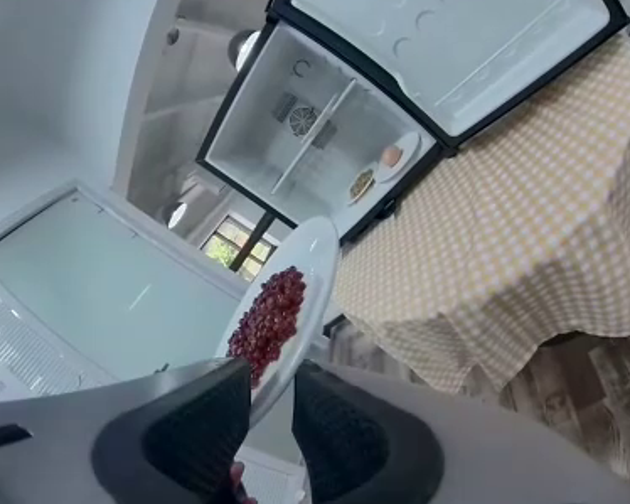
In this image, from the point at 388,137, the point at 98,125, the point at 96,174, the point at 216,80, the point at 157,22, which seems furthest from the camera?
the point at 216,80

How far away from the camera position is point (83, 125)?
132.9cm

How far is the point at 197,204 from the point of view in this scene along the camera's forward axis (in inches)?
173.48

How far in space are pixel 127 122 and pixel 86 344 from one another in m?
1.46

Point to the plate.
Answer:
[310,257]

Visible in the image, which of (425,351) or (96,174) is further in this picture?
(96,174)

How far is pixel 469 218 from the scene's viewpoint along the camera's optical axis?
1.310ft

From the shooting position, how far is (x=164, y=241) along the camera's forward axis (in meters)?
1.65

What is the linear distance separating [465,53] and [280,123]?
0.53 m

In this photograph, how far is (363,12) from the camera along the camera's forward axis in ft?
1.07

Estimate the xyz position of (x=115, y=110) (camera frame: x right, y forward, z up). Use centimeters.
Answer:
(-132.2, 124.6, 96.3)

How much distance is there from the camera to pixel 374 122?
692mm

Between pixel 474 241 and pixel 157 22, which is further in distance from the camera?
pixel 157 22

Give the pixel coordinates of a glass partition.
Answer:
(101, 304)

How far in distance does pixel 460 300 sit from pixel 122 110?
1991 millimetres

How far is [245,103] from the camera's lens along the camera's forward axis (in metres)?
0.55

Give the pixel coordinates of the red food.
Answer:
(272, 310)

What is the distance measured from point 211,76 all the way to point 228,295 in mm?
4301

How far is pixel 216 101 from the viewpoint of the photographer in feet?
13.97

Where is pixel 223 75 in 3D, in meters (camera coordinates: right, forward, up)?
(-1.675, 4.052, 3.434)
